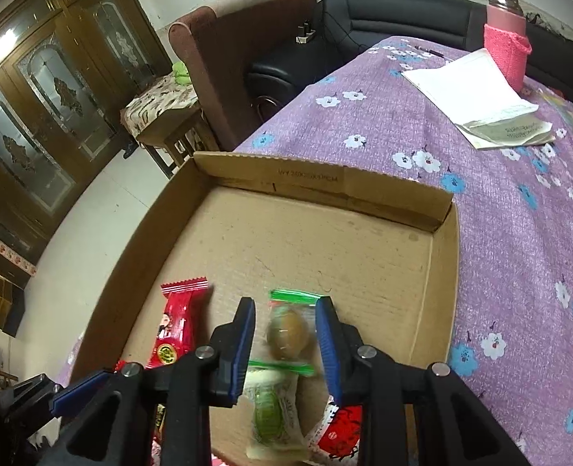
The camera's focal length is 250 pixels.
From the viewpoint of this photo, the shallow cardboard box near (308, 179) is 170 mm away.
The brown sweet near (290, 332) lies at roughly 129 mm from the camera.
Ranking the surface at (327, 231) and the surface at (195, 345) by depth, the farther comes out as the surface at (327, 231).
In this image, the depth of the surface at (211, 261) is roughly 178 mm.
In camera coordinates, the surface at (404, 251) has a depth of 153 mm.
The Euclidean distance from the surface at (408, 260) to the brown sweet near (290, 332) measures 88 mm.
